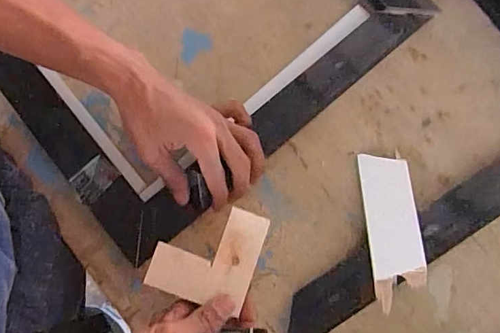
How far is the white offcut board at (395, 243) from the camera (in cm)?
44.0
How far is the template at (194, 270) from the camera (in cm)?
40.1
